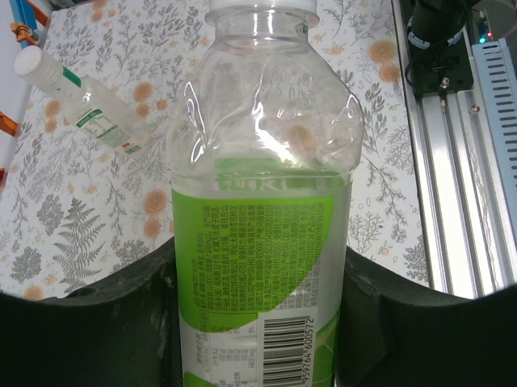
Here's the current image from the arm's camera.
Viewed in portrait after an anticlockwise quarter-turn, does the bottle at (90, 105) lie toward the top or bottom? Answer: Bottom.
Does the bottle at (90, 105) lie within pixel columns 0 to width / 2? Answer: Yes.
